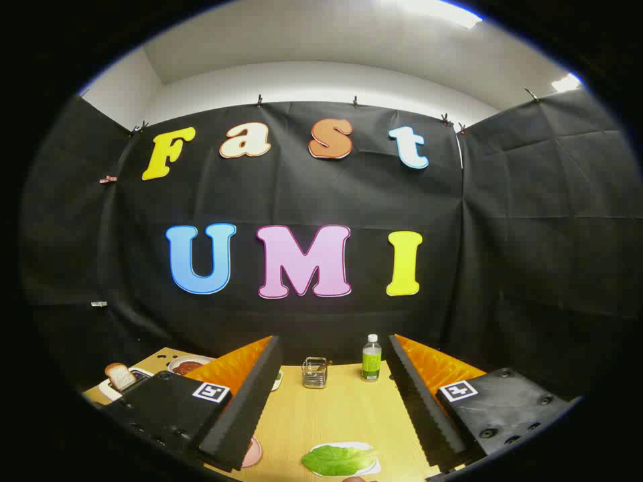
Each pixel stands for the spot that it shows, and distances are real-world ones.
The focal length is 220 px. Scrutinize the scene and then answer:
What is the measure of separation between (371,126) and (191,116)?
981 mm

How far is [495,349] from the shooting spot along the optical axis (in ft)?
1.993

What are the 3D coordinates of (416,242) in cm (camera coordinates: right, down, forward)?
(40.0, 0.2, 87.0)

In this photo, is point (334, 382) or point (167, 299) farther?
point (167, 299)

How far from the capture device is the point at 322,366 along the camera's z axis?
0.606 m

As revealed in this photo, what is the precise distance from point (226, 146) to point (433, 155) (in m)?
0.994

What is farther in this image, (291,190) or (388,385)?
(291,190)

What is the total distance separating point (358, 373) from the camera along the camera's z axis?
2.113ft

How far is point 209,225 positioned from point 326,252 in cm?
49.3

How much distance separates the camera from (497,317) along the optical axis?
65.4cm

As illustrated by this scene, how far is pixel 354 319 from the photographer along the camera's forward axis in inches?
32.04

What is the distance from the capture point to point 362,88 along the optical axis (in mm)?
974

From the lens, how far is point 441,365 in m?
0.086

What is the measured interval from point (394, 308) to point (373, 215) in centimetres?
45.1

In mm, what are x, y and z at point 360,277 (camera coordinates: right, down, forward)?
(151, 163, 833)

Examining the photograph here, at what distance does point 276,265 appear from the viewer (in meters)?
0.811

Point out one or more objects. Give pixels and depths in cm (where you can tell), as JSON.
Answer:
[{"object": "white toaster", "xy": [107, 389]}, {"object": "green leaf", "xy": [336, 460]}, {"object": "small wire holder", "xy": [315, 371]}, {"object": "table", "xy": [333, 416]}, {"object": "green label", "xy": [371, 359], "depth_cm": 57.1}, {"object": "small white tray", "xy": [375, 466]}]

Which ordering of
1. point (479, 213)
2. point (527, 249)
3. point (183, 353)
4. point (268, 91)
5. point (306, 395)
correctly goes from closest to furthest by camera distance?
point (306, 395), point (527, 249), point (183, 353), point (479, 213), point (268, 91)
